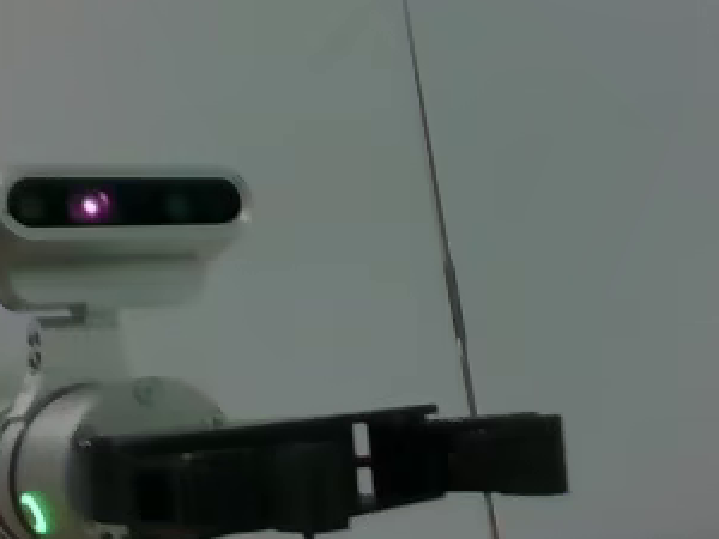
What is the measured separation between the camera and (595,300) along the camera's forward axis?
830 millimetres

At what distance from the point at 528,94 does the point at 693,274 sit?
0.142 meters

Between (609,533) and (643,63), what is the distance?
0.895 ft

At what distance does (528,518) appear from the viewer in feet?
2.761

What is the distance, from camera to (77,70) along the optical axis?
2.626ft

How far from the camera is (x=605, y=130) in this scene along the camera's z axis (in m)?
0.821

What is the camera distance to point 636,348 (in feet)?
2.740

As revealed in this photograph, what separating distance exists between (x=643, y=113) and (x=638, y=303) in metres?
0.109

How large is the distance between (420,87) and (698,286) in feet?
0.649

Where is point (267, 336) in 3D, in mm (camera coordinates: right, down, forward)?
(-52, 38, 819)

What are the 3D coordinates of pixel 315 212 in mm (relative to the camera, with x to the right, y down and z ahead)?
(-25, -32, 814)

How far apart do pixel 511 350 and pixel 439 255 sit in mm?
70

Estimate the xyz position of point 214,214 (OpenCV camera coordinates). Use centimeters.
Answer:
(-4.9, -1.9, 49.4)

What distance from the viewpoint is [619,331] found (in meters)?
0.833

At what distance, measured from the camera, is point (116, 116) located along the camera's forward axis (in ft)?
2.636

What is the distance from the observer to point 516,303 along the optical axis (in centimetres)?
82.7

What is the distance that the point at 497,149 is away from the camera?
0.817m

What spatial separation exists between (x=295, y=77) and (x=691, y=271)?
253 mm
